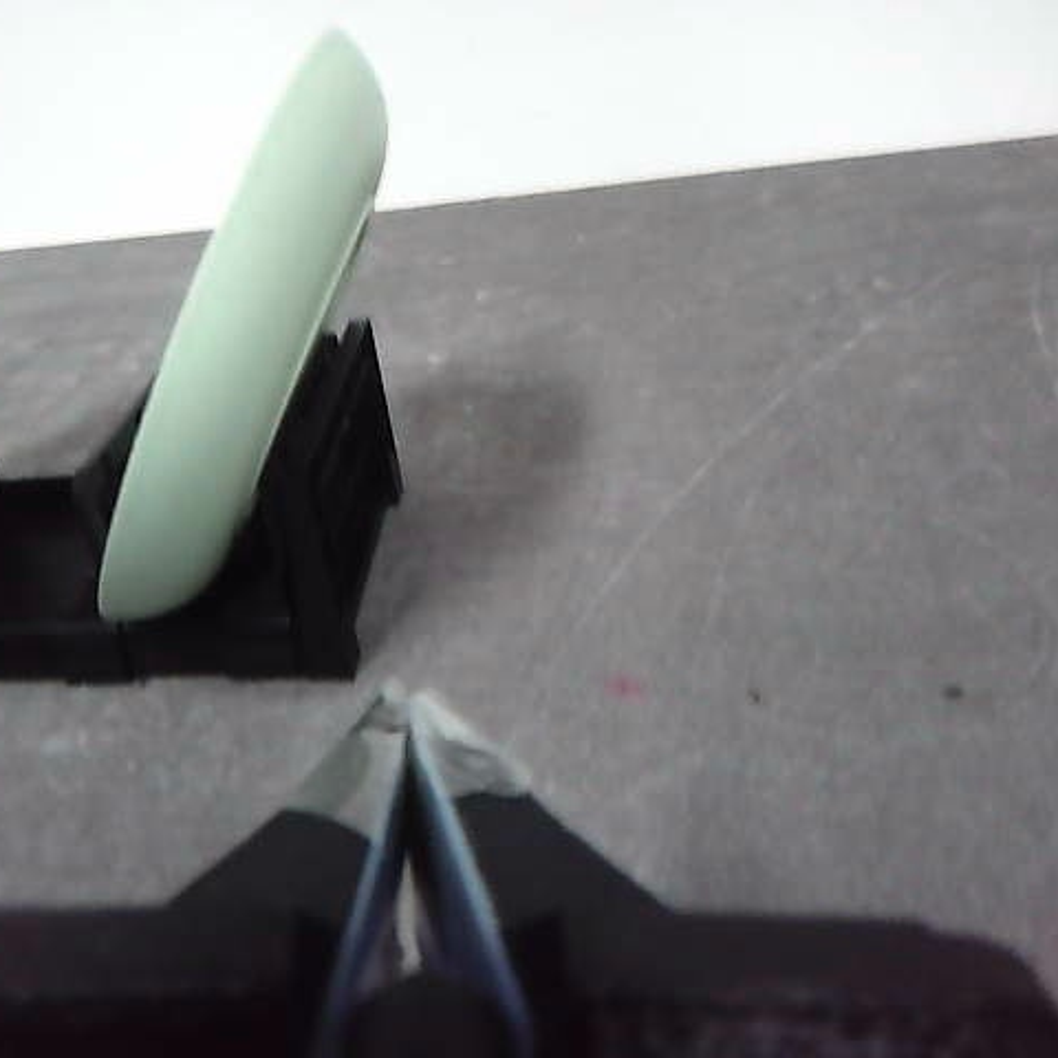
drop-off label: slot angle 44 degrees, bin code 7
Prompt: Please report the distance between the lens and the sage-green plate at pixel (x=250, y=340). Give it in millimetres. No need to be exact. Just the number.
Response: 236

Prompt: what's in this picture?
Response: a robot gripper with its fingertips together is over a scuffed grey surface, near a pale green dish-like item tilted up in a black rack.

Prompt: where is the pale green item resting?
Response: it's leaning in the black rack on the grey surface.

Prompt: how long the sage-green plate at pixel (x=250, y=340) is (millimetres)? No need to be exact. Just the number.
Response: 174

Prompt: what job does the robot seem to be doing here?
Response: probably loading or unloading a dish rack

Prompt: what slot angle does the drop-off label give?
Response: the label gives a slot angle of 44 degrees.

